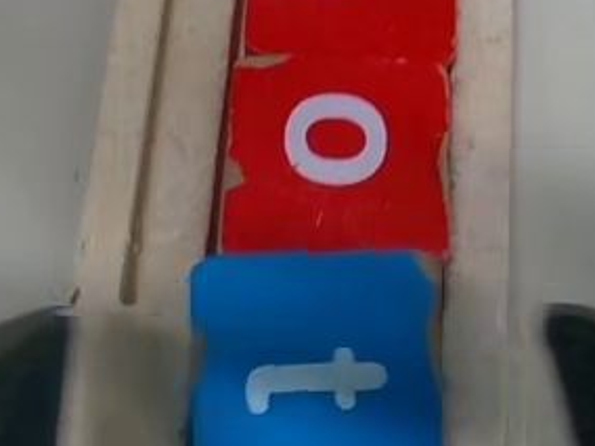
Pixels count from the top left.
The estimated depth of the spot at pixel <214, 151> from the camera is 121 mm.
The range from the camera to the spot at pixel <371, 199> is 109 mm.
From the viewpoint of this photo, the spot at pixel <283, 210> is 109 mm away.
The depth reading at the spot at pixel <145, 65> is 126 mm.
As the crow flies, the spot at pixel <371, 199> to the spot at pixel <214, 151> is 26 mm.
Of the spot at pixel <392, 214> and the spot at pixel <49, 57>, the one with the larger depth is the spot at pixel <49, 57>.
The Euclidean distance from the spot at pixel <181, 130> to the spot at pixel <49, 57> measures 26 mm.
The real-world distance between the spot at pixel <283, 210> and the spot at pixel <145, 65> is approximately 35 mm.
